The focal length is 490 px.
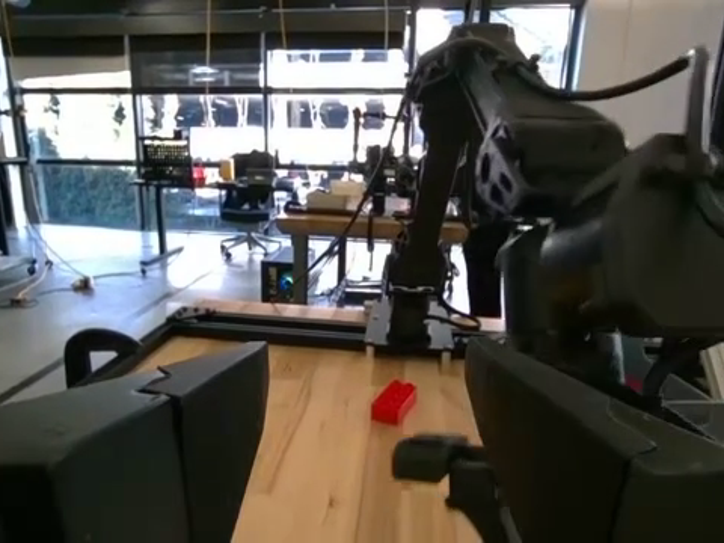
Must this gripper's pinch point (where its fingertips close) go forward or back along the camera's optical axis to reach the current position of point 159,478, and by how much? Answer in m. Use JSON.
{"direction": "back", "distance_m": 0.055}

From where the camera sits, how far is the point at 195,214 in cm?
453.4

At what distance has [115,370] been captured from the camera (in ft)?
1.904

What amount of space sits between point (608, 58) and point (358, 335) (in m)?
4.618

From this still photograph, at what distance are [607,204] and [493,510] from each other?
155 millimetres

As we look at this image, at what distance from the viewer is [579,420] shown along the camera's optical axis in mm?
70

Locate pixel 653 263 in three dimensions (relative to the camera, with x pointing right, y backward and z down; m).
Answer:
(0.104, -0.184, -0.003)

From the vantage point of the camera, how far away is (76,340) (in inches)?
24.25

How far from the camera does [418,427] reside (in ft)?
1.738

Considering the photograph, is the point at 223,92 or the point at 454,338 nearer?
the point at 454,338

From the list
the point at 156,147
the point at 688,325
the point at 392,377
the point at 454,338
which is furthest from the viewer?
the point at 156,147

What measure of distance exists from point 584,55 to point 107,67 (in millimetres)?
4345

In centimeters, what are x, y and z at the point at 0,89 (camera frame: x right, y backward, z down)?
(-345.1, -436.0, -174.0)

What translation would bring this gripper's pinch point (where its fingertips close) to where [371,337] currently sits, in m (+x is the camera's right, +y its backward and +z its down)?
(0.012, -0.607, 0.076)

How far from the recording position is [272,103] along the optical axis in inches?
175.00

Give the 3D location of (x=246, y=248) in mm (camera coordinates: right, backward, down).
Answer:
(-1080, -4473, -217)

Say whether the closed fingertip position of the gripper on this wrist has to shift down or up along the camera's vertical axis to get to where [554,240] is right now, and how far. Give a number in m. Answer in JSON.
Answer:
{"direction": "up", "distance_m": 0.034}

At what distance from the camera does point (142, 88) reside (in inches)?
176.52

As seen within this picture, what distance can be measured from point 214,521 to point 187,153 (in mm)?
4410

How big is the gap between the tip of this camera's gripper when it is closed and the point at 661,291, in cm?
12.9

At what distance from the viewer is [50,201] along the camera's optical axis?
186.27 inches

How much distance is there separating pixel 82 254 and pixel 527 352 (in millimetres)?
4807

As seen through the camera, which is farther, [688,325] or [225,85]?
[225,85]

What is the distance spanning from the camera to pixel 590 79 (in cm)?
442.1

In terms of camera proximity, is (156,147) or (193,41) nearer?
(156,147)

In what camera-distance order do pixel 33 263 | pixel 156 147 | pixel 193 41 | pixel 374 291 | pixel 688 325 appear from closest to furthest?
pixel 688 325, pixel 374 291, pixel 33 263, pixel 156 147, pixel 193 41

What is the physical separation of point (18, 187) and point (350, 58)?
3.407m
